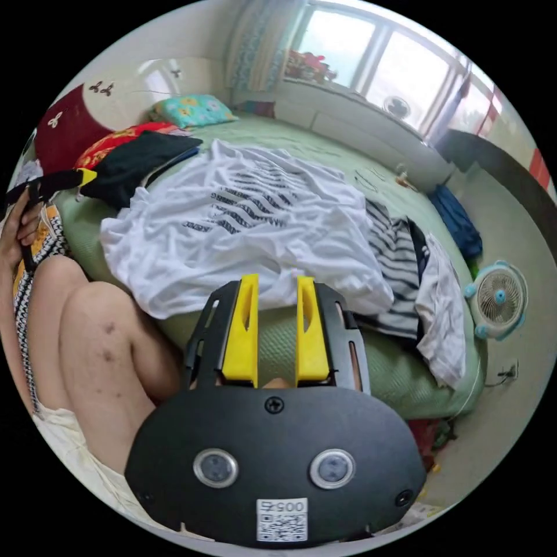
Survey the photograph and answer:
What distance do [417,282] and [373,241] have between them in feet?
0.39

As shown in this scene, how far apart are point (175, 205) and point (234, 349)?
347mm

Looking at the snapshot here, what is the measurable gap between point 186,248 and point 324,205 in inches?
10.86

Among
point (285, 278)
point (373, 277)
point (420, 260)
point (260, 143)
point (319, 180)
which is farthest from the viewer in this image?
point (260, 143)

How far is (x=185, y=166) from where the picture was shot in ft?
1.05

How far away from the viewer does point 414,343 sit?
201 mm

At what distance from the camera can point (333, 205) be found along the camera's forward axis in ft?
0.98

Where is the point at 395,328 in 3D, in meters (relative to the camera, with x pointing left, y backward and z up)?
(-0.175, -0.202, -0.072)

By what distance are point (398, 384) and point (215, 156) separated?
2.315 ft

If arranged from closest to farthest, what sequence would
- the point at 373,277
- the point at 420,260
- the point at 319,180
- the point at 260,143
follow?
the point at 373,277 < the point at 420,260 < the point at 319,180 < the point at 260,143

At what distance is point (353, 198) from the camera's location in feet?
1.08

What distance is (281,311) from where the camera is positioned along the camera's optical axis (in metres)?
0.22

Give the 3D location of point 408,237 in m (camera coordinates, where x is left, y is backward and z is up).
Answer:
(-0.301, -0.303, 0.104)

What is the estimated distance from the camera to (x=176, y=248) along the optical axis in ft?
0.78

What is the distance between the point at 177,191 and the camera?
29.4 cm

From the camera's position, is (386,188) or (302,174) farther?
(386,188)

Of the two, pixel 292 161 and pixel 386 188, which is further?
pixel 386 188

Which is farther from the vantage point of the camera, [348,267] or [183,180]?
[183,180]

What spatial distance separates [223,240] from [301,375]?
244 mm

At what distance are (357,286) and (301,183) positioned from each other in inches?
13.09

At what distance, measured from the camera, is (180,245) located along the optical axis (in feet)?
0.79

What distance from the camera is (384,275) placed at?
0.25m

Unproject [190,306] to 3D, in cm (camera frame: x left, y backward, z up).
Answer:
(12.3, -20.0, -3.5)
